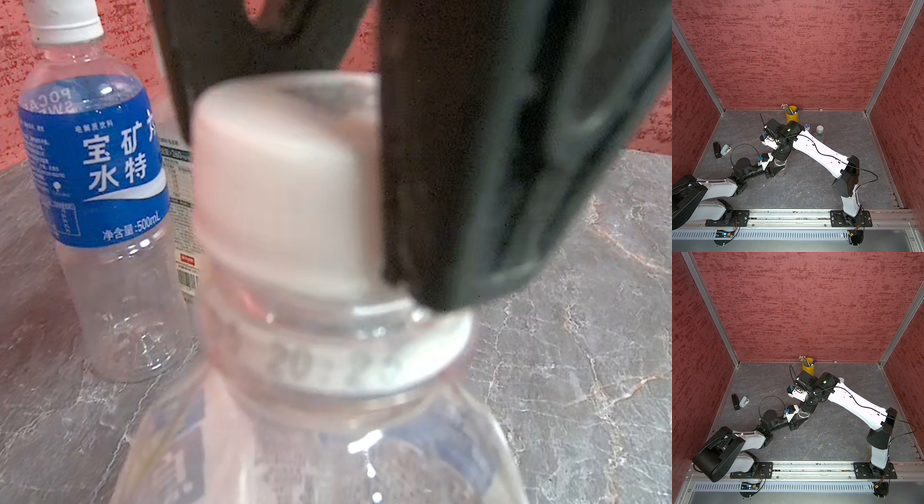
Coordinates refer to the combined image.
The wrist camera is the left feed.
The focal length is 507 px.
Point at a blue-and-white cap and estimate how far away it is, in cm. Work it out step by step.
Pixel: (61, 12)
Edge pixels: (28, 18), (97, 10)
Span in pixels = √((97 - 28)² + (18 - 10)²) = 69 px
Actual span ≈ 3.0 cm
Distance = focal length × actual span / span in pixels = 507 × 3.0 / 69 = 22.0 cm
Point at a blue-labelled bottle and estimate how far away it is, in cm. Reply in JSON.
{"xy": [98, 172], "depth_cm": 24.5}
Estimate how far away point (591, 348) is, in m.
0.332
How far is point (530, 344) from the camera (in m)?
0.336
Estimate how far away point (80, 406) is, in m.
0.300
